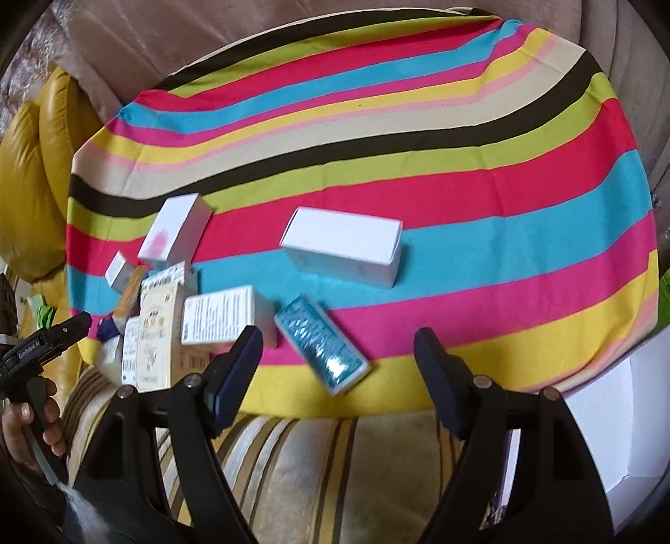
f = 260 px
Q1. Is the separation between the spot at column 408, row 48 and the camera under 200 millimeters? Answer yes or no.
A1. No.

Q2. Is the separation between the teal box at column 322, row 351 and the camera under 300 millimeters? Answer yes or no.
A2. Yes.

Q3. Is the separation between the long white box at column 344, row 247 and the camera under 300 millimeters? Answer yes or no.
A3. Yes.

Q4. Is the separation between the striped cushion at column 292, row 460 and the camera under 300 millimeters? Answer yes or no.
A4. Yes.

